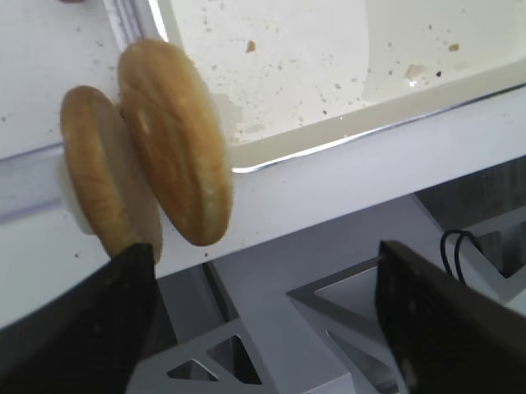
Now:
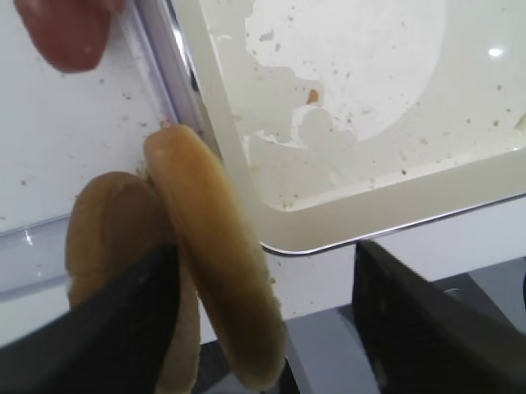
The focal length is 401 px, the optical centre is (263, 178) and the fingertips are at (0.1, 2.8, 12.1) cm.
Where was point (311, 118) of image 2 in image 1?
[250, 65]
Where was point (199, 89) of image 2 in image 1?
[163, 28]
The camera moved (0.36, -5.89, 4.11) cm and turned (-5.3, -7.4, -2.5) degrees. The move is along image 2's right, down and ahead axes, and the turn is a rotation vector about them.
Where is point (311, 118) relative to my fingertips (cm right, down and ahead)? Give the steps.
In image 1: (250, 65)
Lens distortion: small
Without the rotation = (250, 65) rotated by (5.3, 7.4, 2.5) degrees = (308, 24)
Shift in y = 24 - 118 = -94 px
Pixels from centre = 24 - 178 = -154 px
Depth = (focal length · move down - pixels from centre · move ahead) / shift = (401 · (-5.89) - (-154) · 4.11) / (-94) = (-2361.89 - (-632.94)) / (-94) = -1728.95 / (-94) = 18.4 cm
Right of the camera = (x - centre x) · depth / focal length = (311 - 263) · 18.4 / 401 = 2.2 cm
Down from the camera = (y - centre y) · depth / focal length = (118 - 178) · 18.4 / 401 = -2.8 cm
From the fingertips = (right, down, depth) - fingertips = (2.2, -2.8, 18.4) - (0.1, 2.8, 12.1) = (2.1, -5.6, 6.3) cm
Is that point where the fingertips would close? no
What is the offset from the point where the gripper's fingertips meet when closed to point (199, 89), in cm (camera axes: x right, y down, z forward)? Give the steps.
In image 1: (163, 28)
Lens distortion: small
Without the rotation = (163, 28) rotated by (5.3, 7.4, 2.5) degrees = (221, -15)
Shift in y = -15 - 89 = -104 px
Pixels from centre = -15 - 178 = -193 px
Depth = (focal length · move down - pixels from centre · move ahead) / shift = (401 · (-5.89) - (-193) · 4.11) / (-104) = (-2361.89 - (-793.23)) / (-104) = -1568.66 / (-104) = 15.1 cm
Right of the camera = (x - centre x) · depth / focal length = (199 - 263) · 15.1 / 401 = -2.4 cm
Down from the camera = (y - centre y) · depth / focal length = (89 - 178) · 15.1 / 401 = -3.4 cm
From the fingertips = (right, down, depth) - fingertips = (-2.4, -3.4, 15.1) - (0.1, 2.8, 12.1) = (-2.5, -6.2, 3.0) cm
Is that point where the fingertips would close? no
